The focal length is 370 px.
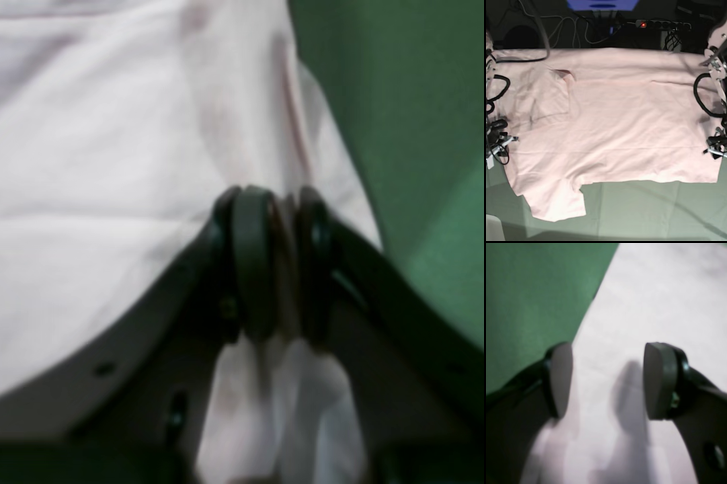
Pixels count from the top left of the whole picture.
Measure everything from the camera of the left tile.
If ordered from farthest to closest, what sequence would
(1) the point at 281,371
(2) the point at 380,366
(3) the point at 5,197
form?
1. (3) the point at 5,197
2. (1) the point at 281,371
3. (2) the point at 380,366

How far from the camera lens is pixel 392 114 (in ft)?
0.39

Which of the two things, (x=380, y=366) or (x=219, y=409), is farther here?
(x=219, y=409)

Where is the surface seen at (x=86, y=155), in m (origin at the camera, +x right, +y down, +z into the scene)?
(-0.052, -0.030, 0.132)

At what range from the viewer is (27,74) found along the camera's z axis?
5.40 inches

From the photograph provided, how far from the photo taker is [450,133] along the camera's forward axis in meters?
0.11

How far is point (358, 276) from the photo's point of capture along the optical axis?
0.252 feet

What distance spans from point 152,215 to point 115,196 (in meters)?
0.02

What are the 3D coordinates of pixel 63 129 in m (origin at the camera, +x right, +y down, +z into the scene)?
(-0.061, -0.039, 0.134)

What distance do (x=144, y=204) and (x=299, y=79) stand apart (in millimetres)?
64

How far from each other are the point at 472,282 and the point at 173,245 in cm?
9.3

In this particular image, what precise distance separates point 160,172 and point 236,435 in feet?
0.27

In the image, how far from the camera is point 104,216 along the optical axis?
0.13 meters

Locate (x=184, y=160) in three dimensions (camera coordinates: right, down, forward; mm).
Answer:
(-18, -26, 120)

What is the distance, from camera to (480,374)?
52 mm

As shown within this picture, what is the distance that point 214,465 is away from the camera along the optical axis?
0.11 meters

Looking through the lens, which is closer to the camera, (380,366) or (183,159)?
(380,366)

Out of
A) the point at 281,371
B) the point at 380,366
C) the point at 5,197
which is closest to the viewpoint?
the point at 380,366

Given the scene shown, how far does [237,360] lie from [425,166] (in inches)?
3.34

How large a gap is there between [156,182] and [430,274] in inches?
3.57

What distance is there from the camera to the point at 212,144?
119 mm

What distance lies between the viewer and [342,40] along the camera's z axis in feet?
0.41

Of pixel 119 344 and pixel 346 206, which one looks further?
pixel 346 206
